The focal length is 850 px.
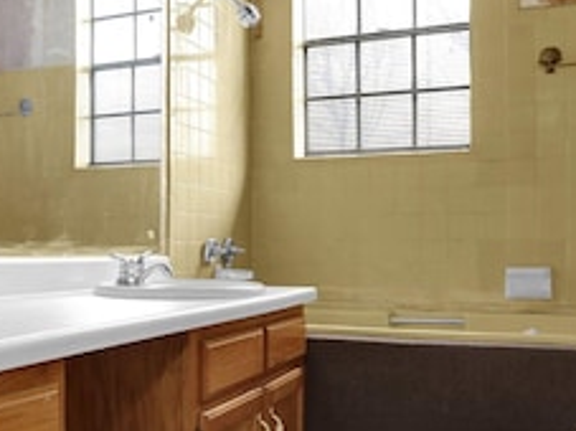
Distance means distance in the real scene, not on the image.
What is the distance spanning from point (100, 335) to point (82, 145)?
1222 millimetres

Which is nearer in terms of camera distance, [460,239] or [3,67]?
[3,67]

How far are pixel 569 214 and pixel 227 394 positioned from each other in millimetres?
1944

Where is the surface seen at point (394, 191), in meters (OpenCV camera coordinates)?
(0.41, -0.09, 3.62)

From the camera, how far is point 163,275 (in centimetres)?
262

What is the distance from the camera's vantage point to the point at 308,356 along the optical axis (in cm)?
264

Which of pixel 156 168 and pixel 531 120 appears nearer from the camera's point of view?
pixel 156 168

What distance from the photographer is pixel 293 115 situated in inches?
147

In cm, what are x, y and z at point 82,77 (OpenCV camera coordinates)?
(-59, -40, 238)

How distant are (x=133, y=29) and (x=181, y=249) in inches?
31.5

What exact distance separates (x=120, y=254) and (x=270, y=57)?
154 centimetres

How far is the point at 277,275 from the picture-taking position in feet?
12.2

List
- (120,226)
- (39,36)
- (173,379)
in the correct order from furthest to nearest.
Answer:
1. (120,226)
2. (39,36)
3. (173,379)

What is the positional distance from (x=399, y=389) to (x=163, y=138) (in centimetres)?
111

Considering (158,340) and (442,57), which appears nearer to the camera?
(158,340)

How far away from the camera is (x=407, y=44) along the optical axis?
373 cm

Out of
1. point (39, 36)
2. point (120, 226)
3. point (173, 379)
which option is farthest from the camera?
point (120, 226)

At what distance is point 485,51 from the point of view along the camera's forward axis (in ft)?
11.7

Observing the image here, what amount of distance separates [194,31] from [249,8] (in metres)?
0.32

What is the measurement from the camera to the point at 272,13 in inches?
148

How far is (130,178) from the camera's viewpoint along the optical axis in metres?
2.65

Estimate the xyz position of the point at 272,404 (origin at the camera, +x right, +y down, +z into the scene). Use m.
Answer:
(-0.05, 0.51, 2.28)

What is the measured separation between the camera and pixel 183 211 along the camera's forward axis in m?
3.04
